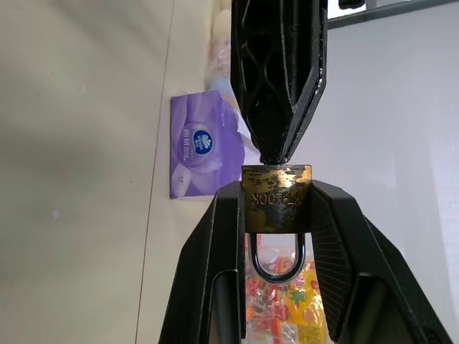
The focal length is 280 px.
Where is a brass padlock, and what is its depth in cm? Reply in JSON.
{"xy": [276, 189], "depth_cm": 9.7}
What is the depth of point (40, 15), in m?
0.191
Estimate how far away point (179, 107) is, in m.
0.343
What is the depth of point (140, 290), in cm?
27.0
